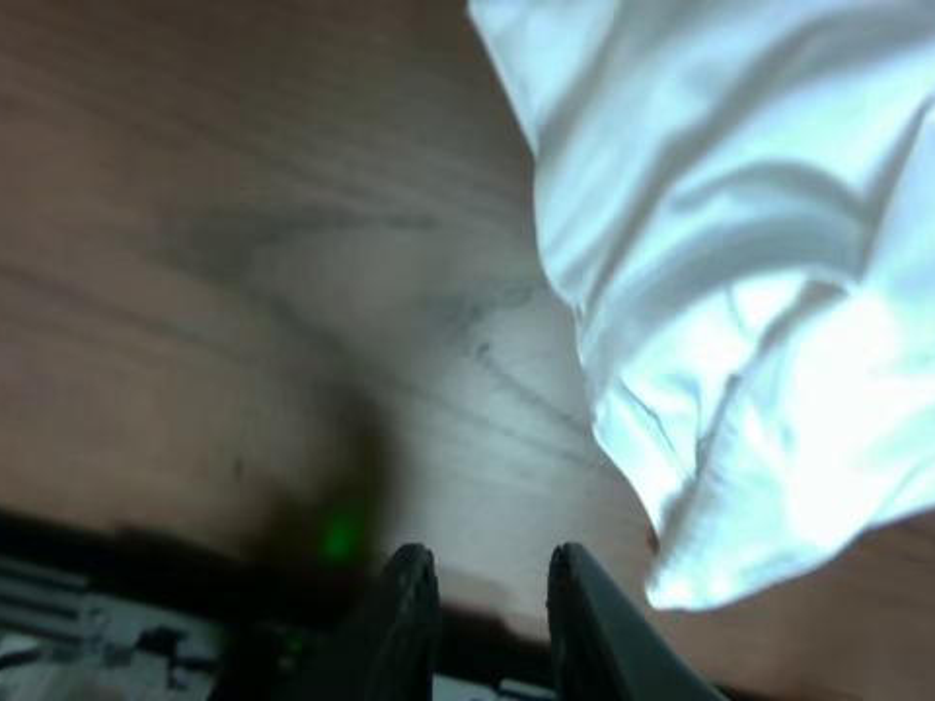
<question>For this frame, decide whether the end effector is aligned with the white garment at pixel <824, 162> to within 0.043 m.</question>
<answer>no</answer>
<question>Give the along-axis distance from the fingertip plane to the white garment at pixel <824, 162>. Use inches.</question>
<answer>4.7</answer>
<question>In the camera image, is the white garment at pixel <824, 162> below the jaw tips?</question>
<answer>no</answer>
